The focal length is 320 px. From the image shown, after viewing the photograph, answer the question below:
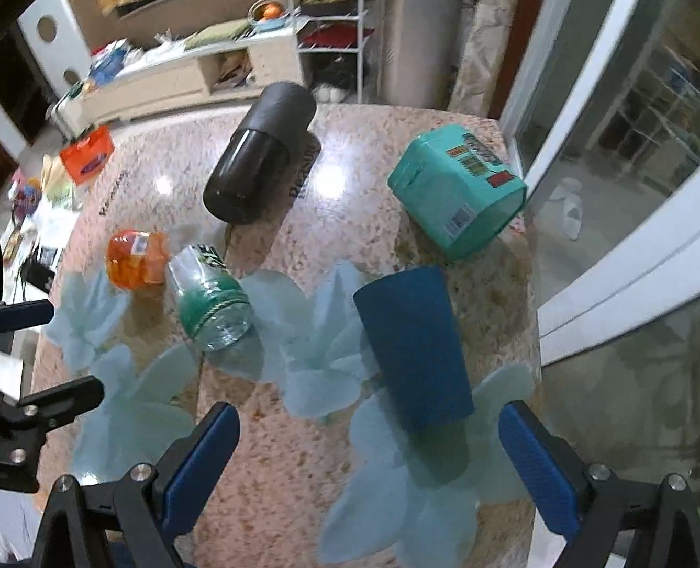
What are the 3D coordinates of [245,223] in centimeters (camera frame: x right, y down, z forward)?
(-10.7, -6.3, 31.4)

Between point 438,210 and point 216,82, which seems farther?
point 216,82

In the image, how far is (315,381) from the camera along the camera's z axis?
0.855ft

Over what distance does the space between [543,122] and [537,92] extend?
0.772 ft

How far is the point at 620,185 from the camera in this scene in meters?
1.219

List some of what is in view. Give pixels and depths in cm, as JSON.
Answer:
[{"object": "speckled table", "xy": [284, 458], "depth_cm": 23.4}, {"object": "dark blue cup", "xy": [414, 343], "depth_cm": 21.6}]

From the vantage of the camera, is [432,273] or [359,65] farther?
[359,65]

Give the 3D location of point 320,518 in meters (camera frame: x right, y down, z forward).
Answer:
(-0.027, 0.190, 0.211)

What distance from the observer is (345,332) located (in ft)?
0.907

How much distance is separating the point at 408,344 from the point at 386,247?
0.120 meters

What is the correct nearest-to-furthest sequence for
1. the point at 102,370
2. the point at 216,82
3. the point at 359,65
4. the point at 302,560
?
the point at 302,560 → the point at 102,370 → the point at 359,65 → the point at 216,82

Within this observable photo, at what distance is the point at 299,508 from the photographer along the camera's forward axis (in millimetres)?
215

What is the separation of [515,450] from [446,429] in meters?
0.163

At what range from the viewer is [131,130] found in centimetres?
167.4

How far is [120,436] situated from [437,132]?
43.0 centimetres

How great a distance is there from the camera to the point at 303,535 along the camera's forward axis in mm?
204

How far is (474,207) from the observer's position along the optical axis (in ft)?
0.771

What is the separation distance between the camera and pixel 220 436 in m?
0.092
